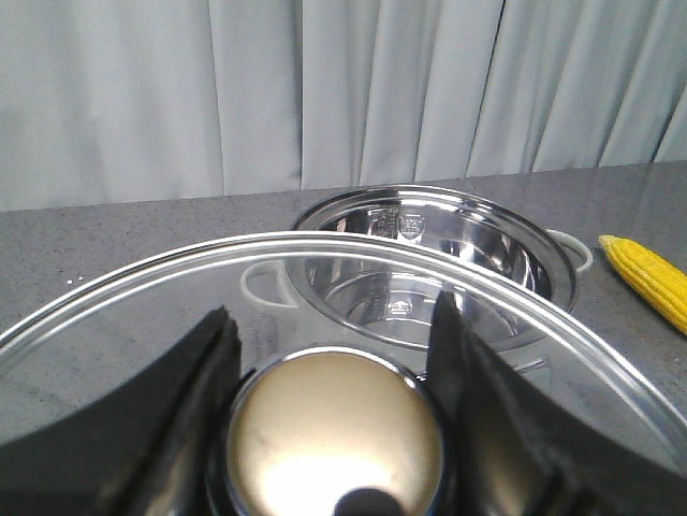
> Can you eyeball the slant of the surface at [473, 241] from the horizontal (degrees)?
78°.
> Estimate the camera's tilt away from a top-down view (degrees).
56°.
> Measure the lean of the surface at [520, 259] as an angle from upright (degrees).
25°.
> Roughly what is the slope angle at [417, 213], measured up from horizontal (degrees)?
76°.
